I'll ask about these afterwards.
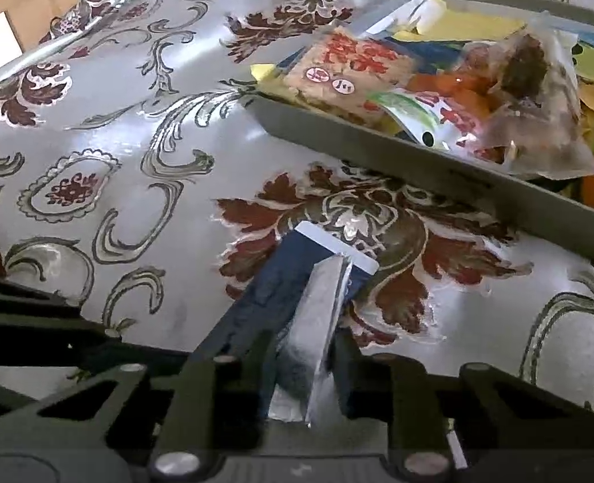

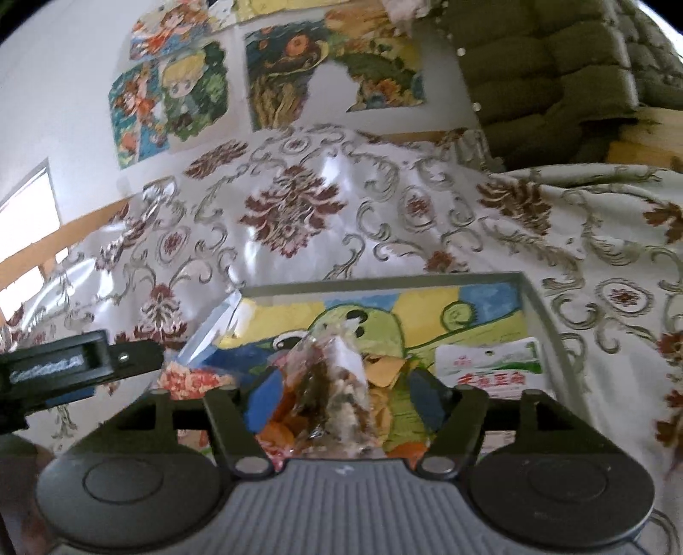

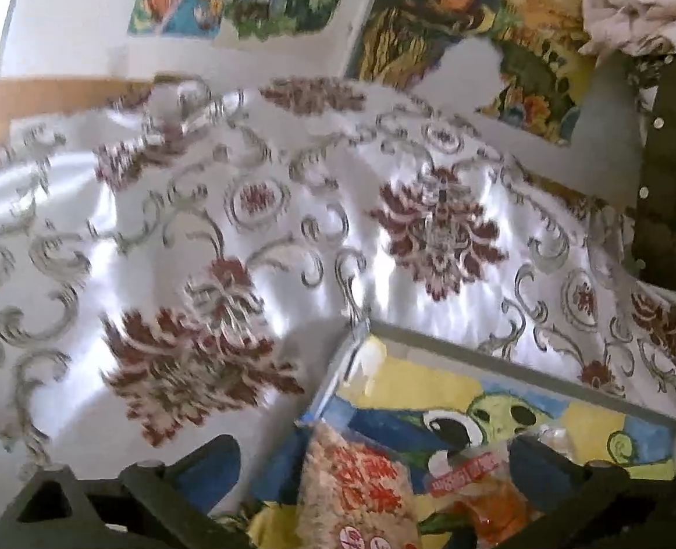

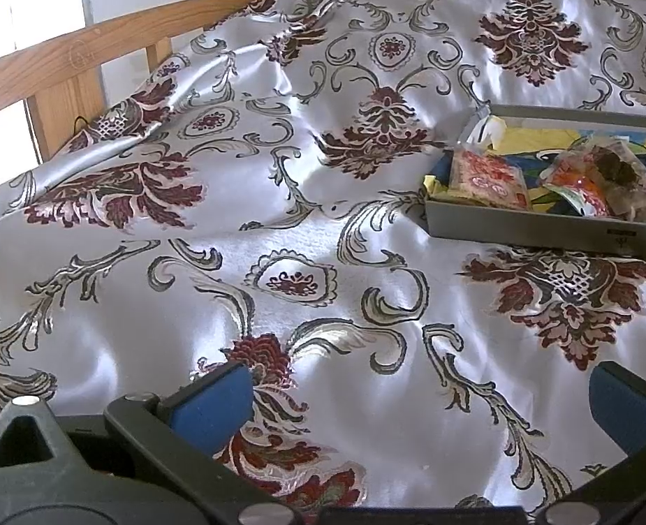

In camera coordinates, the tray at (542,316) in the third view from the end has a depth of 0.254 m.
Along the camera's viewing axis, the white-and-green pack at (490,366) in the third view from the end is 0.244 m out.
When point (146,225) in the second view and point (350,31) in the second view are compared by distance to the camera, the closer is point (146,225) in the second view.
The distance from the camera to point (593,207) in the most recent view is 0.384 m.
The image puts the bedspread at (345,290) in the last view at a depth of 0.362 m.
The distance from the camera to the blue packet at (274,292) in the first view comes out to 0.172 m.
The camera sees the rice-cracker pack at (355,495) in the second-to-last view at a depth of 0.204 m.
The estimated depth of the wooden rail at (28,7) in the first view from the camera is 0.454 m.
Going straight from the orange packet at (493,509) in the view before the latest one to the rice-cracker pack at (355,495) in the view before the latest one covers 0.085 m.
